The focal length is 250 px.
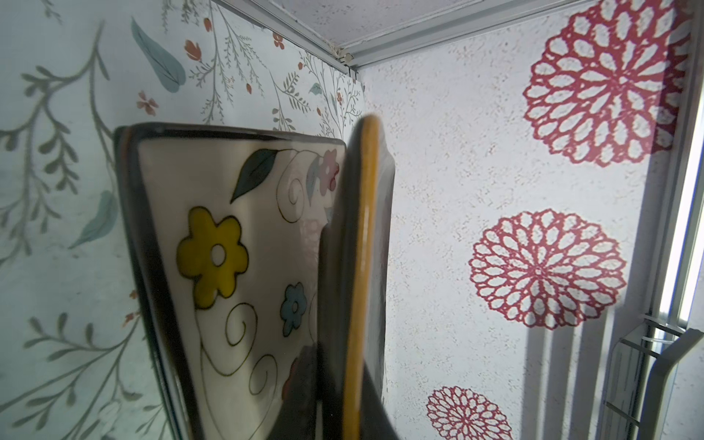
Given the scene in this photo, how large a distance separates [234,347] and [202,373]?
26 millimetres

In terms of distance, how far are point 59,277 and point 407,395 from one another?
71.4 centimetres

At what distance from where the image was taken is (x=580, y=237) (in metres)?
0.392

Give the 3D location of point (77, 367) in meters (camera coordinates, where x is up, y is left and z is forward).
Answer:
(-0.063, 0.114, 0.110)

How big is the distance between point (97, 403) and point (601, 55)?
23.61 inches

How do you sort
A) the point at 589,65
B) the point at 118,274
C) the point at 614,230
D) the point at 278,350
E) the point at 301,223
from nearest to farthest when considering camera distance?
the point at 118,274, the point at 278,350, the point at 301,223, the point at 589,65, the point at 614,230

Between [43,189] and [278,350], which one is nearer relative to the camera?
[43,189]

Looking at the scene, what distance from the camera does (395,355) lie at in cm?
60.5

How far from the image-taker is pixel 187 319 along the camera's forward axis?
11.1cm

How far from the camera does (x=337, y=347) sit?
0.063 m

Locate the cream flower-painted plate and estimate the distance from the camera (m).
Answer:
[228,267], 0.139 m

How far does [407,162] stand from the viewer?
18.90 inches

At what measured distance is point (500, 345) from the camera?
49.0 centimetres

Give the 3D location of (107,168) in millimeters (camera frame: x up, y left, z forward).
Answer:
(23, 109, 120)

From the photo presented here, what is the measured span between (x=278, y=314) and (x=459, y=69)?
1.484ft

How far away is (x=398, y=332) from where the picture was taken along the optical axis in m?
0.585

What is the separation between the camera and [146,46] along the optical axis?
0.444 ft

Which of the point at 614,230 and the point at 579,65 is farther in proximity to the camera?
the point at 614,230
